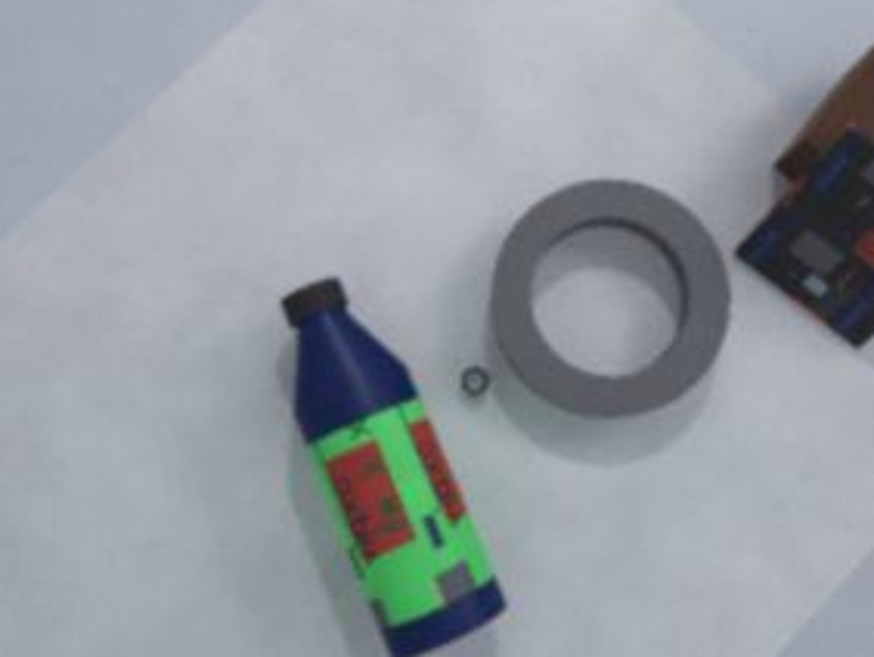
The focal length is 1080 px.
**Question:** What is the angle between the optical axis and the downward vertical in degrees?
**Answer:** 6

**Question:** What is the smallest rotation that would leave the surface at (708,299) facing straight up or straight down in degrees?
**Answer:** 1

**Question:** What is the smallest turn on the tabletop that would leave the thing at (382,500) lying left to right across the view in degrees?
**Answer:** 67

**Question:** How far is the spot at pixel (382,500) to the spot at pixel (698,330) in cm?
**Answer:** 17

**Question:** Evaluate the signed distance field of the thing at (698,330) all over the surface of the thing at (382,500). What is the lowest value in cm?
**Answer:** 4

